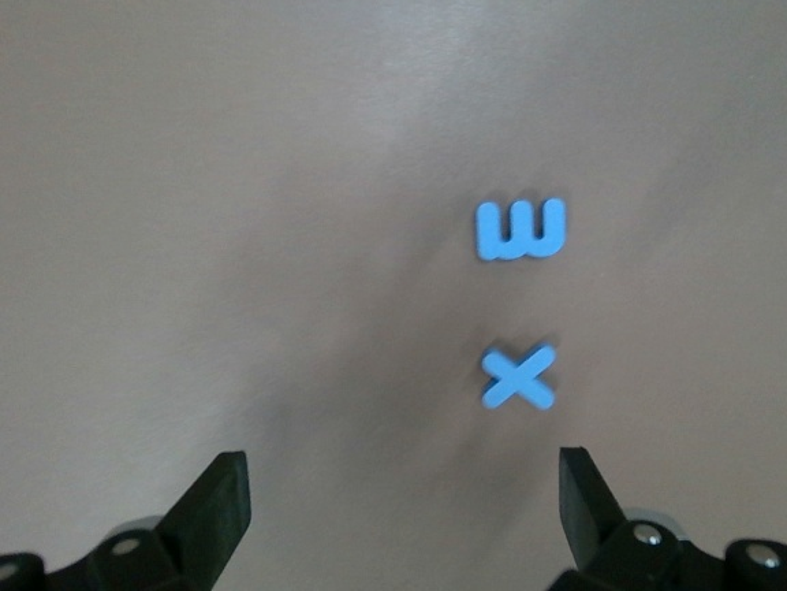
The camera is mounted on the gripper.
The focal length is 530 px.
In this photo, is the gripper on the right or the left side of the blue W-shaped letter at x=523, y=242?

left

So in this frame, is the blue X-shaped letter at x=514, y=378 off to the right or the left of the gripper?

right

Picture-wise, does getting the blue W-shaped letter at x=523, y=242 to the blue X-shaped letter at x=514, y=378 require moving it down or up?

down

